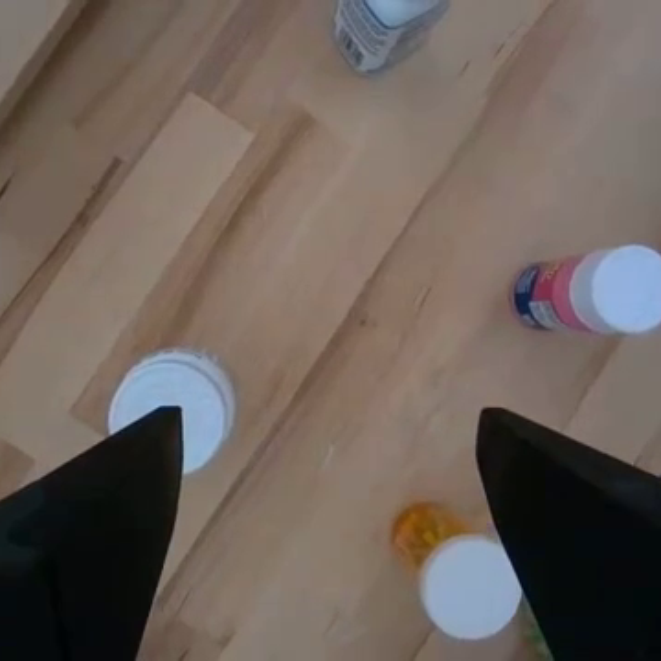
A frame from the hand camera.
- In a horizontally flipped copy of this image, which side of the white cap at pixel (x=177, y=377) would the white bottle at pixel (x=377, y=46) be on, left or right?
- left
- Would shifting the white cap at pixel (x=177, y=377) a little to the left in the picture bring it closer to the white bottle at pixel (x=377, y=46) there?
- no
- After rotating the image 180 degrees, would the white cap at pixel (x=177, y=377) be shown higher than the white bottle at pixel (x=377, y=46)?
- yes
